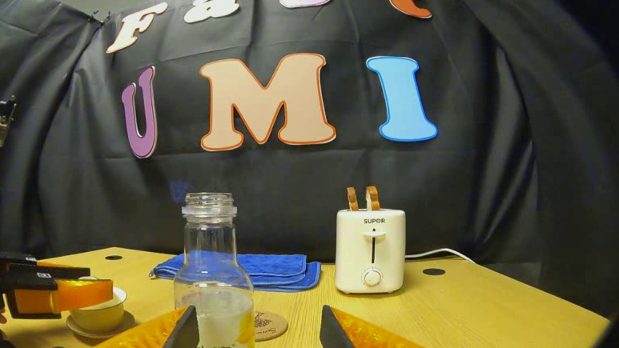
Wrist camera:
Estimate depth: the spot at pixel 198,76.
approx. 28.3 inches
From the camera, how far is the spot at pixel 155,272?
approx. 18.2 inches
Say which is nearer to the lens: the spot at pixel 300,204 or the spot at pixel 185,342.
the spot at pixel 185,342
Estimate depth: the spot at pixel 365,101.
approx. 25.4 inches
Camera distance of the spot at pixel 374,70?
approx. 25.4 inches
